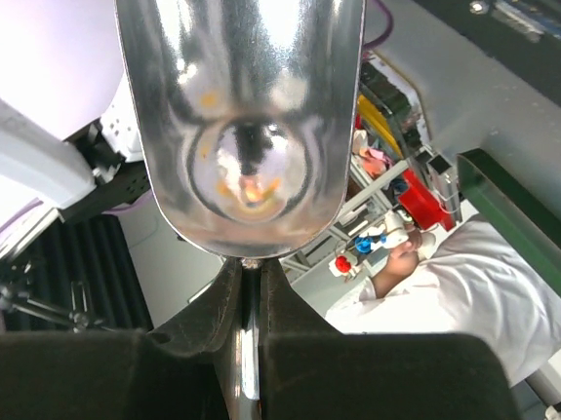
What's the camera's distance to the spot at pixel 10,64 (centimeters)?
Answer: approximately 61.7 cm
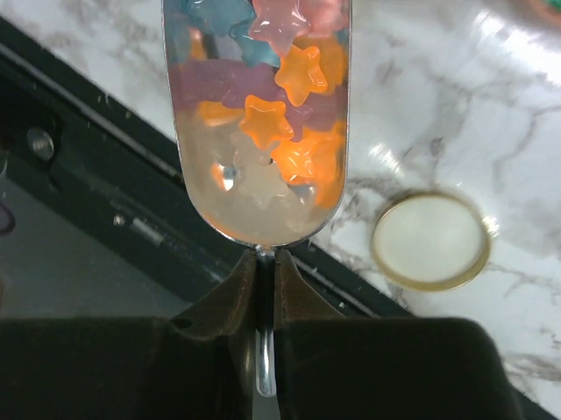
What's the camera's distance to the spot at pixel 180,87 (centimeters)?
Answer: approximately 12.4 cm
